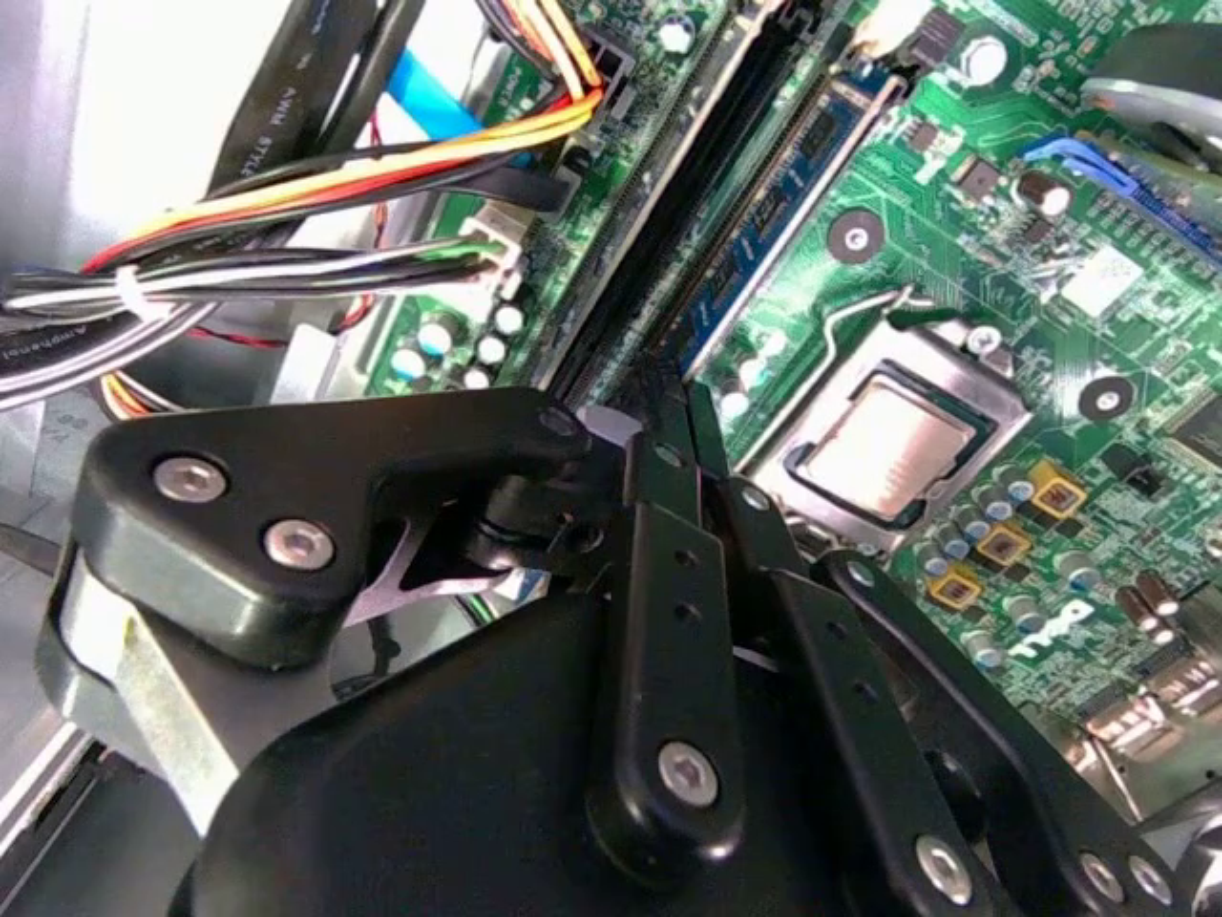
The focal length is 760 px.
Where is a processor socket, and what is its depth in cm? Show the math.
Position in the image: (871, 453)
Opposite edges: (810, 520), (962, 353)
Apparent size = √((962 - 810)² + (520 - 353)²) = 226 px
Real size ≈ 5.5 cm
Depth = focal length × real size / apparent size = 760 × 5.5 / 226 = 18.5 cm
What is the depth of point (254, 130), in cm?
10.9
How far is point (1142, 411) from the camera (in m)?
0.179
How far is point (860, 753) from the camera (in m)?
0.076
